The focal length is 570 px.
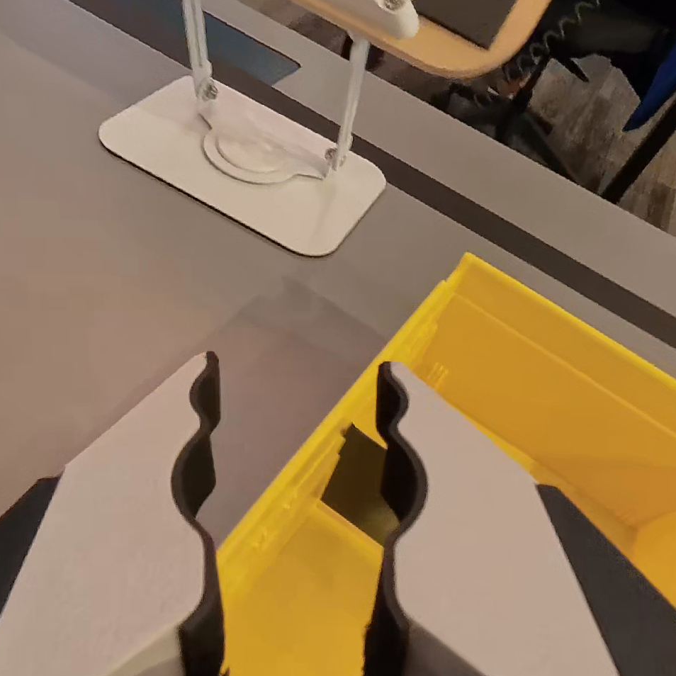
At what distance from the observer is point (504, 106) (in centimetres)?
201.6

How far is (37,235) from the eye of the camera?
0.407 meters

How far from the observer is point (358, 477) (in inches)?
11.60

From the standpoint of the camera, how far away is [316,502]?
12.55 inches

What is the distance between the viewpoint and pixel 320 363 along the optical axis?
0.406m

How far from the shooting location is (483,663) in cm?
6.2

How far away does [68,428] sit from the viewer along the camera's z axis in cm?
31.6

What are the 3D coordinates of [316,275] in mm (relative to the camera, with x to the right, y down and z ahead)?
(-20, -44, 466)

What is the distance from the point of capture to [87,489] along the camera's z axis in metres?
0.085

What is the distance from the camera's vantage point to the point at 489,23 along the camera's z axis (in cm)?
38.5
